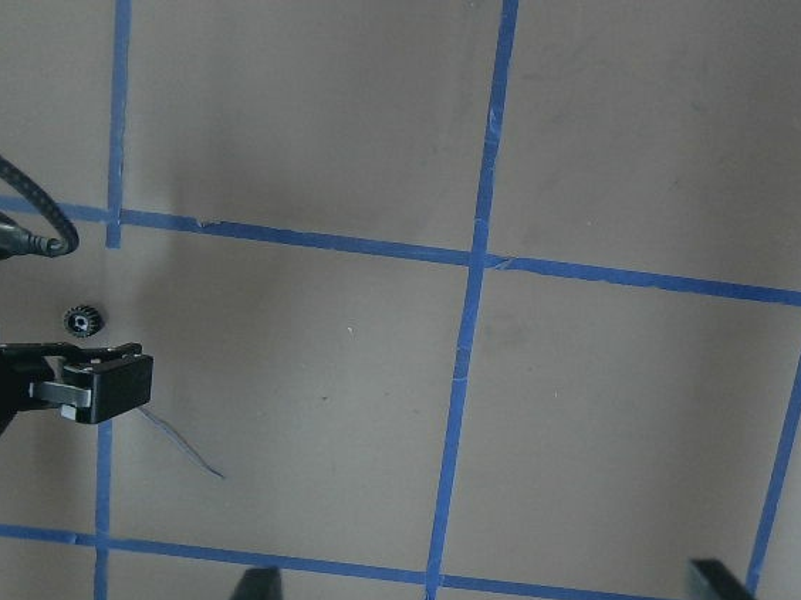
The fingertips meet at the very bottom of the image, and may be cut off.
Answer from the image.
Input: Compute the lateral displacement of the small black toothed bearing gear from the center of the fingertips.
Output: 9.8 inches left.
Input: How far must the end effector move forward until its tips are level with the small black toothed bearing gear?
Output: 11.6 inches.
